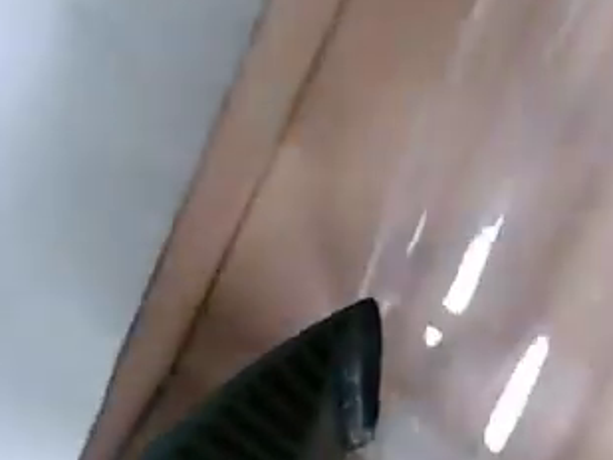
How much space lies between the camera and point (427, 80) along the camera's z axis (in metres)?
0.159

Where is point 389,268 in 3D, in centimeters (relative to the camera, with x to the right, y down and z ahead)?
(1.6, 0.7, 17.1)

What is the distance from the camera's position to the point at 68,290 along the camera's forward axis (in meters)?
0.180

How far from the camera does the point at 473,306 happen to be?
16.9cm

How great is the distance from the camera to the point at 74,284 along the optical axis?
0.179 m

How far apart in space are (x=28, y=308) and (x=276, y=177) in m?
0.054

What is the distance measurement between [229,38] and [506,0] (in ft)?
0.163

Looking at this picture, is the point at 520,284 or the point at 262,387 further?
the point at 520,284

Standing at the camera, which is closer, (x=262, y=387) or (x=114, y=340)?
(x=262, y=387)

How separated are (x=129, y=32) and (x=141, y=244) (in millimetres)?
40

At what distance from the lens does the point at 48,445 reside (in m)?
0.190

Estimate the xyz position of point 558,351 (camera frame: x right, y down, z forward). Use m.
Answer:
(0.049, 0.024, 0.168)

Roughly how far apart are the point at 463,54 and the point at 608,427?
8.0cm

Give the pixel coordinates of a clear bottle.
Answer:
(588,165)

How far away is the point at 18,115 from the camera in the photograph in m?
0.169

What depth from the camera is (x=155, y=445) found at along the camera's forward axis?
0.348ft

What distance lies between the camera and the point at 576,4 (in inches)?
5.91
